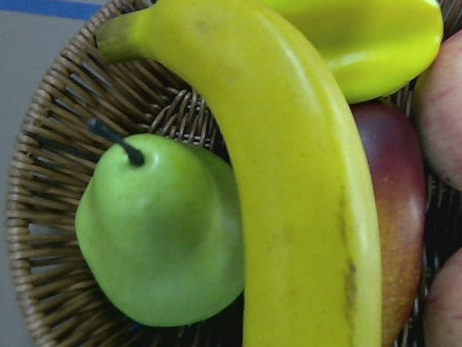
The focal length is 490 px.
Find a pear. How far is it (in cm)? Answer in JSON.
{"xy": [158, 219], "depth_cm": 15.9}
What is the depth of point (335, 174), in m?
0.119
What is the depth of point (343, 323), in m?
0.121
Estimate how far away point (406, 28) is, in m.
0.197
